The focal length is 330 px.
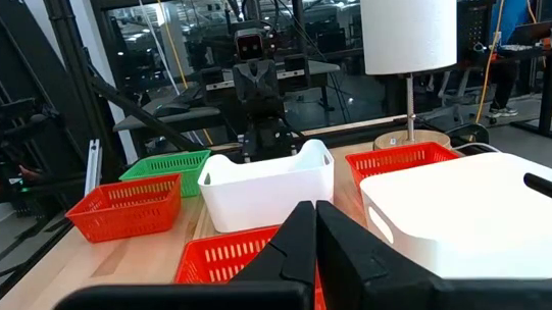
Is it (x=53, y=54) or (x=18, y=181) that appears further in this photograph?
(x=53, y=54)

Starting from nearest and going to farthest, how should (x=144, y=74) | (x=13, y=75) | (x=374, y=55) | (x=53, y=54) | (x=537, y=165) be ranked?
(x=537, y=165), (x=374, y=55), (x=13, y=75), (x=53, y=54), (x=144, y=74)

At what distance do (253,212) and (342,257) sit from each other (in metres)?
0.40

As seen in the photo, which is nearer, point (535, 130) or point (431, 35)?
point (431, 35)

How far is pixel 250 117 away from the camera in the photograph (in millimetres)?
748

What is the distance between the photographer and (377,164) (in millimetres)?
550

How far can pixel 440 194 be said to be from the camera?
0.39 m

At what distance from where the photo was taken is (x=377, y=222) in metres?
0.36

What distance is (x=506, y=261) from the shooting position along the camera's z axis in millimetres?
291

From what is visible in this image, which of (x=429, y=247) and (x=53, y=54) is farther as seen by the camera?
(x=53, y=54)

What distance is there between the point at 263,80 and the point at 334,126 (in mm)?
418

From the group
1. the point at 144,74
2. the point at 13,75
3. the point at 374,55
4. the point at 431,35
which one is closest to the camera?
the point at 431,35

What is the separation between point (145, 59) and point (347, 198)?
143.03 inches

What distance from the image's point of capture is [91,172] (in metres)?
0.69

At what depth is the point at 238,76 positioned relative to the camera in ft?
1.88

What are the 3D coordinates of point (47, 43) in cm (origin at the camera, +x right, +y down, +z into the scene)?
(-185.1, -90.5, 271.8)

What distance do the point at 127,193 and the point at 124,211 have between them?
11.1cm

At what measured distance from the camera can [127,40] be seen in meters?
3.58

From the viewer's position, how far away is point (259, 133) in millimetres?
755

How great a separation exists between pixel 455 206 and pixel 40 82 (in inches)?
118.78

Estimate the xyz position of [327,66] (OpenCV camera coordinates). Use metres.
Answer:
(0.186, -0.321, 1.203)

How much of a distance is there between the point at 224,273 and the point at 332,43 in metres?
3.53

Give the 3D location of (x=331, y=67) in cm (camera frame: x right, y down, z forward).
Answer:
(19.6, -30.9, 117.3)
